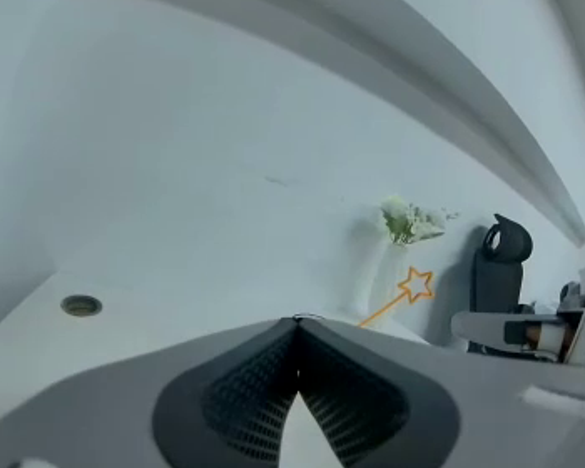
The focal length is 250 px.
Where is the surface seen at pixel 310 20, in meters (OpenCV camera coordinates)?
(0.040, -0.486, 0.453)

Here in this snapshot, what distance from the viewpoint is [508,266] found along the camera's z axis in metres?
0.83

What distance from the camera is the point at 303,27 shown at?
453mm

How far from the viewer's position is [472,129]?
0.75 meters

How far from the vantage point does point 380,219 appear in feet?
2.13

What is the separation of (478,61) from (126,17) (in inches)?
33.29

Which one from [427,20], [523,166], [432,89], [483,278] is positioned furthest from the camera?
[523,166]

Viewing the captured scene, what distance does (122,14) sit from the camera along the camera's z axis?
31.4 centimetres

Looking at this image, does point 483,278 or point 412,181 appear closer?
point 412,181

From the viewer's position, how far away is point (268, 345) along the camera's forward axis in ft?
0.30

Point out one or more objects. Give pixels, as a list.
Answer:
- star (418,281)

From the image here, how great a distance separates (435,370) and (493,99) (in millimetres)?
910

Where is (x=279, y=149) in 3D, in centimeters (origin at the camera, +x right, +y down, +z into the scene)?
(-2.7, -17.5, 50.3)

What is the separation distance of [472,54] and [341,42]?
0.35 metres

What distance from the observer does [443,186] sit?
735 millimetres

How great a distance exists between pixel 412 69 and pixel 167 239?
77.4cm

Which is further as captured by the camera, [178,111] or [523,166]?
[523,166]

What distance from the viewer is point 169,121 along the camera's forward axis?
0.41 meters
